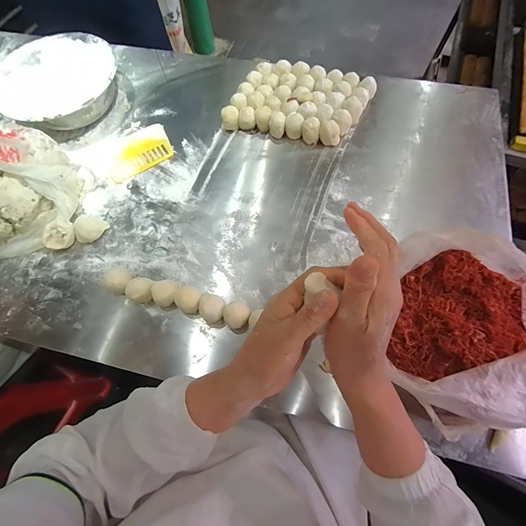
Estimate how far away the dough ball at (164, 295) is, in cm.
47.6
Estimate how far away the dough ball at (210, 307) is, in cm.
46.1
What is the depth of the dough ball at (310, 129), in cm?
59.1
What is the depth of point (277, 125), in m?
0.585
